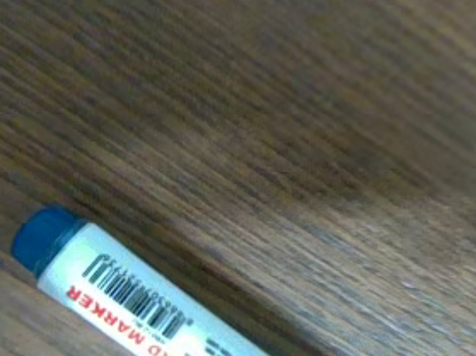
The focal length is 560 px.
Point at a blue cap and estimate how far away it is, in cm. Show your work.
Pixel: (50, 227)
Endpoints: (21, 261), (66, 210)
Size in the image = √((66 - 21)² + (261 - 210)²) = 68 px
Physical size ≈ 1.3 cm
Depth = focal length · physical size / size in the image = 560 · 1.3 / 68 = 10.7 cm
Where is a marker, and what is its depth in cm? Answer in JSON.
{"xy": [92, 273], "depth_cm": 10.3}
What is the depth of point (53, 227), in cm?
10.5
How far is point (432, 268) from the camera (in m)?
0.12
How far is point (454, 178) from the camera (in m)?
0.12
